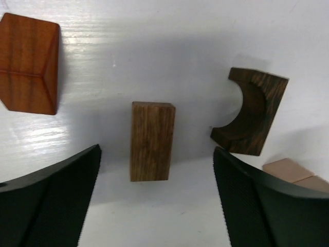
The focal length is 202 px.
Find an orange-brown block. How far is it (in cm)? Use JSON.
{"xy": [27, 62], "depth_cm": 10.5}
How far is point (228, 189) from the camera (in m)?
0.11
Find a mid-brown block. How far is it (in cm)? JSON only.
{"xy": [151, 140], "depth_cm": 14.5}
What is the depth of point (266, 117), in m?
0.14
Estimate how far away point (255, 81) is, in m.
0.13
